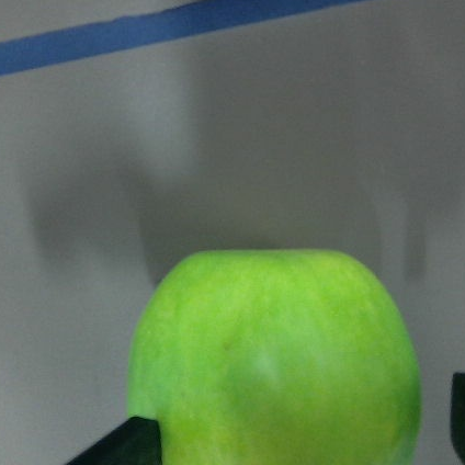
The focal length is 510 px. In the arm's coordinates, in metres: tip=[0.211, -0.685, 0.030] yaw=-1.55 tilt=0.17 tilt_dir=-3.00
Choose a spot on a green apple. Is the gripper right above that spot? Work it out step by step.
Green apple: at (274, 358)
Going straight down, the gripper lands at: (285, 337)
Gap right in the picture ≈ -0.007 m
Gap up in the picture ≈ 0.025 m (as if seen from straight overhead; perspective puts the point's pixel below the landing spot)
Picture right, in the arm's axes = (cos(yaw), sin(yaw)) = (cos(-1.55), sin(-1.55)) = (0.021, -1.000)
Picture up, in the arm's axes = (-sin(yaw), cos(yaw)) = (1.000, 0.021)
Move = gap right × picture right + gap up × picture up = -0.007 × (0.021, -1.000) + 0.025 × (1.000, 0.021) = (0.025, 0.008) m
Goal = tip + move = (0.211, -0.685) + (0.025, 0.008) = (0.236, -0.677) m
Distance to move = √(0.025² + 0.008²) = 0.026 m
Lined up (within 0.02 m)? 0.026 ≥ 0.02, so no
